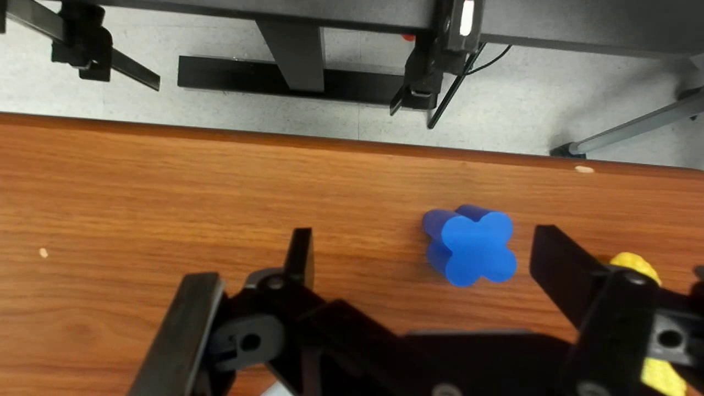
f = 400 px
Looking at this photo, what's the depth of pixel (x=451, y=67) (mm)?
About 243 millimetres from the camera.
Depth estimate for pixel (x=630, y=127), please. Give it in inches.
Maybe 33.0 inches.
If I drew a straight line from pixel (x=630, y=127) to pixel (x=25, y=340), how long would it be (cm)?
The distance is about 100.0 centimetres.
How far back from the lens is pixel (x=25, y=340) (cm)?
It's 23.4 centimetres away.
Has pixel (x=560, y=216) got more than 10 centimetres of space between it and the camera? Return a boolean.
True
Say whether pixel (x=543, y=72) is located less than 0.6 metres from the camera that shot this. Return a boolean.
False
